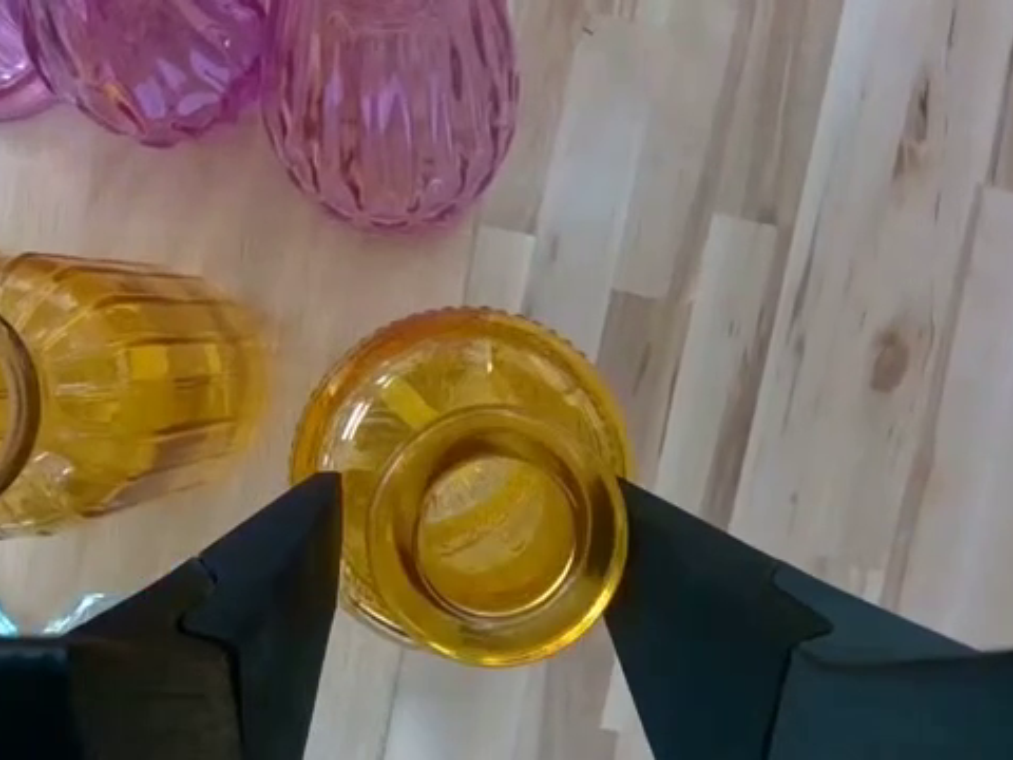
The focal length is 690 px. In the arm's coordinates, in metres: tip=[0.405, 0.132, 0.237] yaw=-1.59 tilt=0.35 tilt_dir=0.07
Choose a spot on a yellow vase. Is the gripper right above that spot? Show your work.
Yellow vase: at (469, 497)
Where the gripper would land: (474, 505)
Gap right in the image ≈ -0.001 m
Gap up in the image ≈ 0.003 m
Image right, in the arm's axes = (cos(yaw), sin(yaw)) = (cos(-1.59), sin(-1.59)) = (-0.019, -1.000)
Image up, in the arm's axes = (-sin(yaw), cos(yaw)) = (1.000, -0.019)
Move = gap right · image right + gap up · image up = -0.001 · (-0.019, -1.000) + 0.003 · (1.000, -0.019) = (0.003, 0.001) m
Target = tip + move = (0.405, 0.132) + (0.003, 0.001) = (0.408, 0.133) m
Length of the move = √(0.003² + 0.001²) = 0.003 m
Lined up (within 0.02 m)? 0.003 < 0.02, so yes
